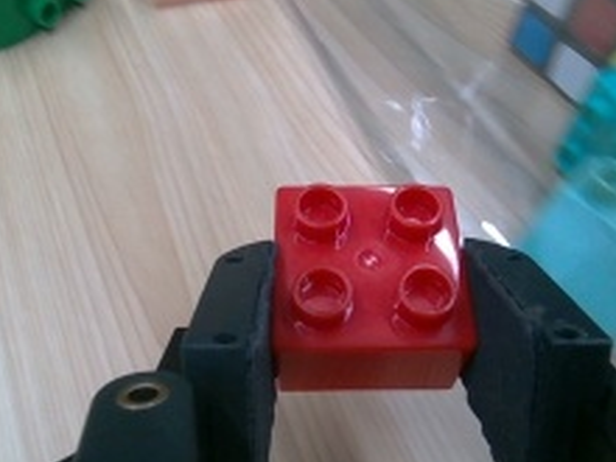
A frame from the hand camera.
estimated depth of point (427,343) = 9.0 cm
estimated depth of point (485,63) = 20.8 cm
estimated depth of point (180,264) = 16.0 cm
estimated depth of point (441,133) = 18.9 cm
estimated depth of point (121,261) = 15.9 cm
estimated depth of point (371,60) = 20.7 cm
